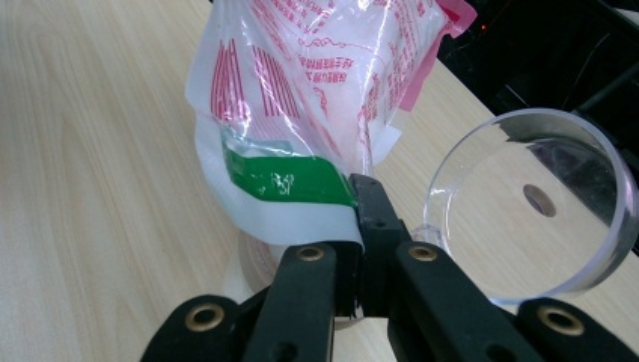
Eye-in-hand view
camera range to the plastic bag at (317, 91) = 13.6 cm.
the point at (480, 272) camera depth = 30.5 cm.
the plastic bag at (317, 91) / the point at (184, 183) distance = 15.7 cm.
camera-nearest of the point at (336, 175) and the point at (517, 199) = The point at (336, 175).
